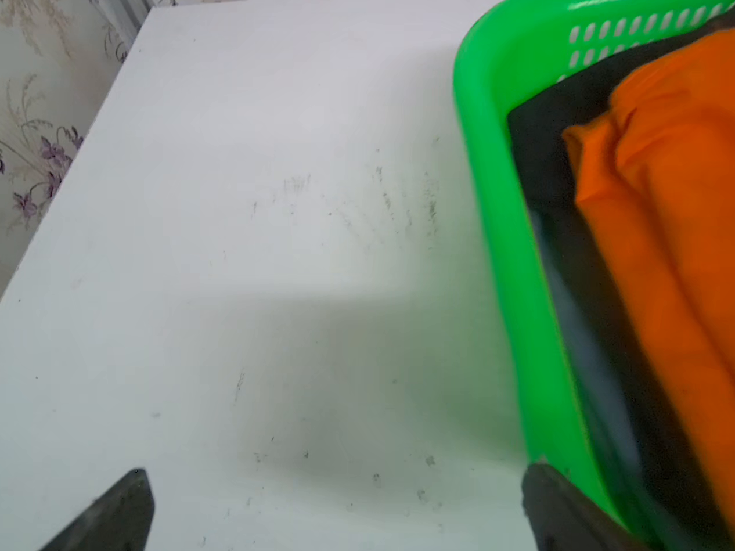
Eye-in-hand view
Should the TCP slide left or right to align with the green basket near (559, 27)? right
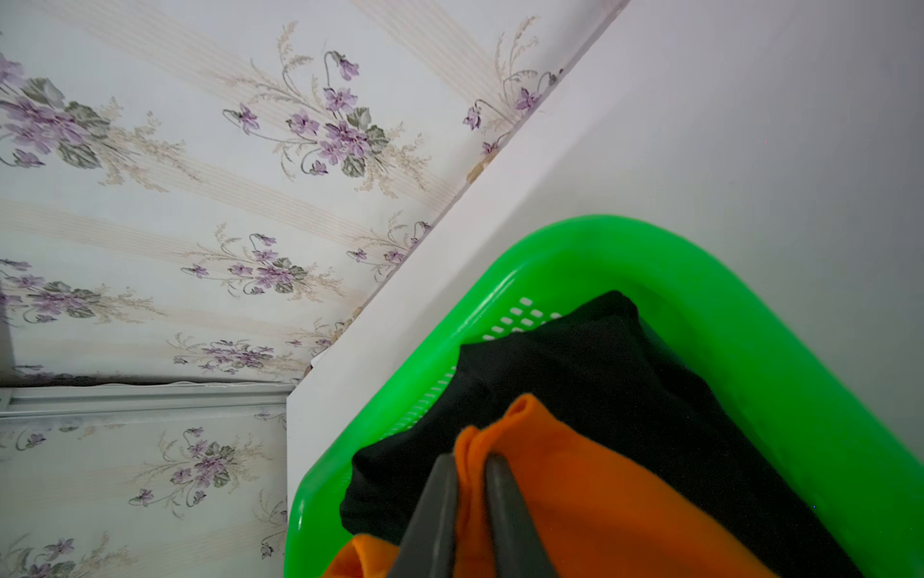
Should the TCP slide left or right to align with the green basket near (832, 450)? right
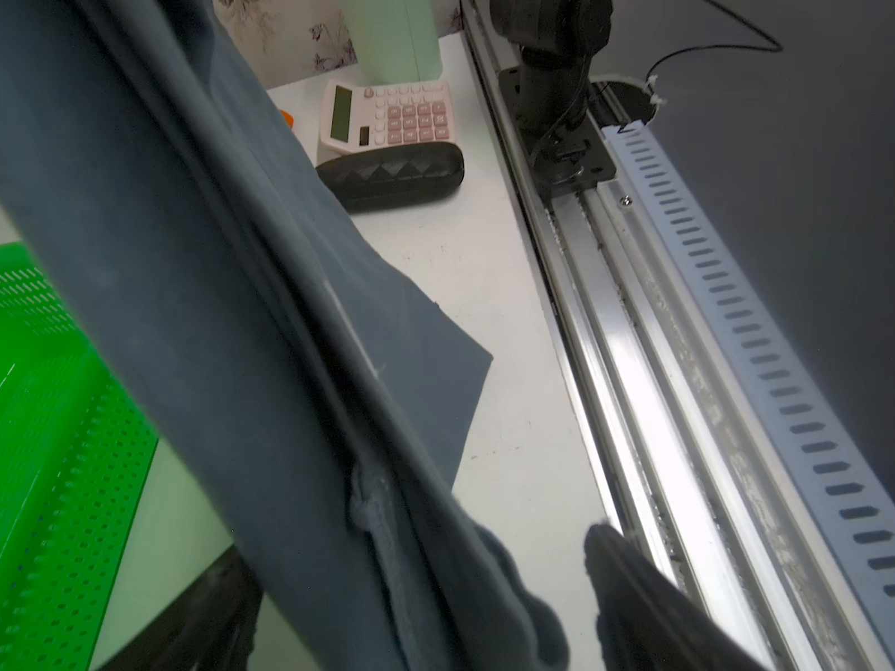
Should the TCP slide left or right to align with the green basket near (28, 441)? left
